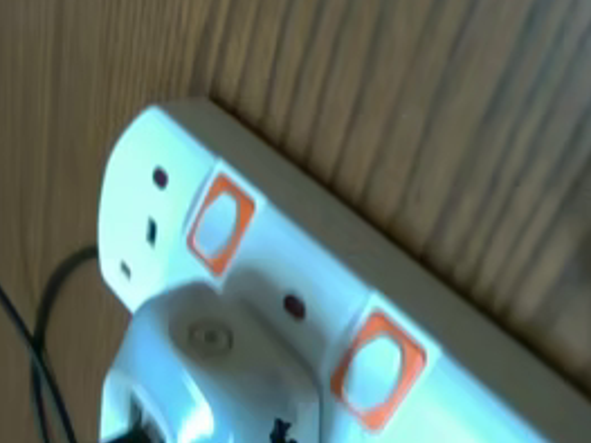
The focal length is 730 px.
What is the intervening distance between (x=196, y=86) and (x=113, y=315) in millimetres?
123

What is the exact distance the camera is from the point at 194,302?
16.1 centimetres

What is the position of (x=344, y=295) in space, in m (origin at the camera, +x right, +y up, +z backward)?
(0.011, -0.016, -0.158)

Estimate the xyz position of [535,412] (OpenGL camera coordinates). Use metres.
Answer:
(0.044, -0.035, -0.134)

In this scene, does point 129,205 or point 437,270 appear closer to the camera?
point 437,270

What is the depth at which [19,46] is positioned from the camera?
0.31 meters

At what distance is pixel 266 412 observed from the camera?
145 millimetres

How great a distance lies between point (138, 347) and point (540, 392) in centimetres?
8.2

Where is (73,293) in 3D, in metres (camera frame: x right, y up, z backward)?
(-0.101, -0.033, -0.326)

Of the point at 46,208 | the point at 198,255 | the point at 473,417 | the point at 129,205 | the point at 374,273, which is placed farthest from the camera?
the point at 46,208

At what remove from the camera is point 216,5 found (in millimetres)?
202

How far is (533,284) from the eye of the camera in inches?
5.85

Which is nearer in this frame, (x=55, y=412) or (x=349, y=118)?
(x=349, y=118)

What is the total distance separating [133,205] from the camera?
21.0cm

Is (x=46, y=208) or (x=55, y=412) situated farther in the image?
(x=55, y=412)

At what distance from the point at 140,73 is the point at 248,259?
0.09 metres

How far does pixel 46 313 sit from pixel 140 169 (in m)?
0.18

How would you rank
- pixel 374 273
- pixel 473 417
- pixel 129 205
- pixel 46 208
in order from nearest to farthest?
1. pixel 473 417
2. pixel 374 273
3. pixel 129 205
4. pixel 46 208

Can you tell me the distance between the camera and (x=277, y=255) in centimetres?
17.1

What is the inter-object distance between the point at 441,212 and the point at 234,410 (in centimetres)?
6.2

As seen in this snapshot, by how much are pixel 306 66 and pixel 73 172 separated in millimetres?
150

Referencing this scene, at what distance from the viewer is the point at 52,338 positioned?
0.36m

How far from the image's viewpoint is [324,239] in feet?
0.54
